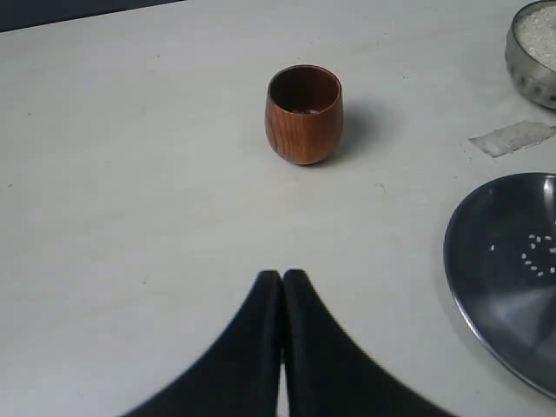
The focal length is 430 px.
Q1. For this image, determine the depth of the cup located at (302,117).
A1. 36.1 cm

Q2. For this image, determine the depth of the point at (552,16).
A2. 48.0 cm

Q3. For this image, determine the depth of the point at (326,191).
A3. 41.1 cm

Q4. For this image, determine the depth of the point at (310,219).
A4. 39.4 cm

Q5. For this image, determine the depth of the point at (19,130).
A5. 46.0 cm

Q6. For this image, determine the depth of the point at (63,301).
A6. 35.4 cm

